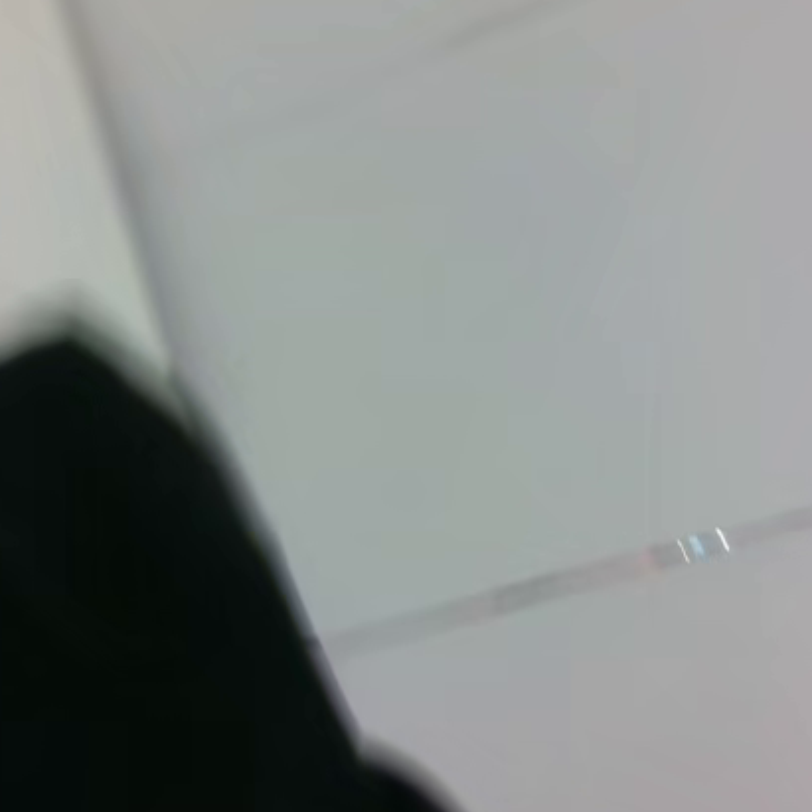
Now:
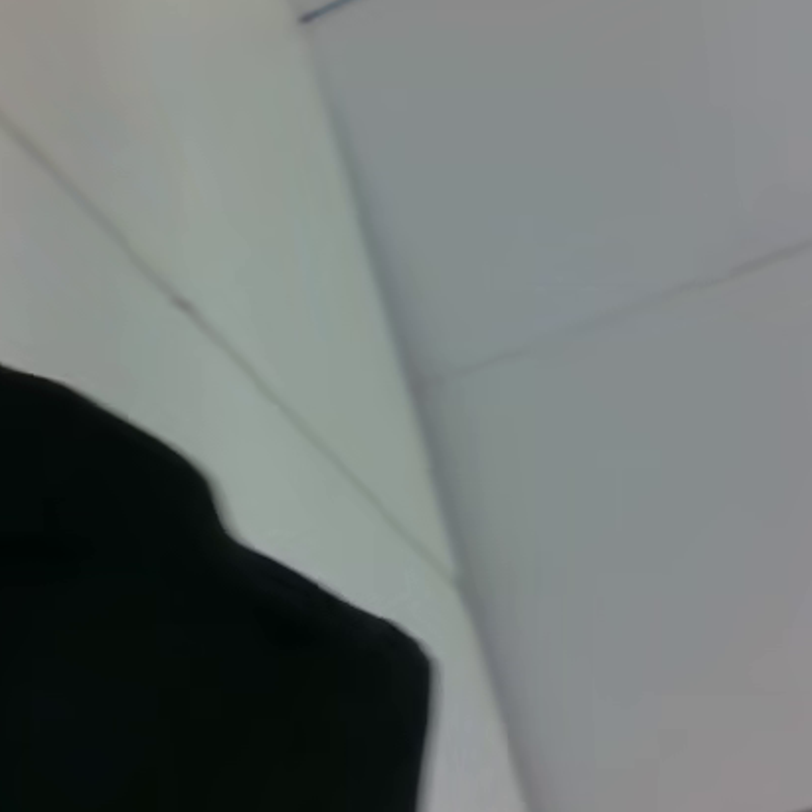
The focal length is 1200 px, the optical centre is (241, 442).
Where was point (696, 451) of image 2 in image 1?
[375, 249]
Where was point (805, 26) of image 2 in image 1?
out of view
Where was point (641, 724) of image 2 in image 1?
[326, 545]
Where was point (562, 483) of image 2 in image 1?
[240, 293]
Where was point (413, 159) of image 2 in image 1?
out of view
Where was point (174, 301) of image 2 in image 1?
out of view
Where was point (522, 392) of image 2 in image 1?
[194, 191]
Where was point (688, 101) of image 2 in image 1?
out of view
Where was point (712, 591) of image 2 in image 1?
[393, 401]
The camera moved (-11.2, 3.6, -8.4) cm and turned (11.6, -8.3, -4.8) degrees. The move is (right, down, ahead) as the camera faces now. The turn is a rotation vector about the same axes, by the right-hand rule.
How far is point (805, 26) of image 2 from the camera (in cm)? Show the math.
In image 1: out of view, so can't triangulate
Depth by eye ≈ 84.9 cm
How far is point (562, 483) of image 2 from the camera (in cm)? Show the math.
In image 1: (240, 293)
Lens distortion: small
Without the rotation = (240, 293) rotated by (-11.6, 8.3, 4.8) degrees = (417, 545)
Disparity in x = 417 - 562 = -145 px
Pixels from centre = 417 - 241 = 176 px
Depth = (focal length · move right - pixels from centre · move ahead) / disparity = (1200 · (-11.2) - 176 · (-8.4)) / (-145) = (-13440 - (-1478.4)) / (-145) = -11961.6 / (-145) = 82.5 cm
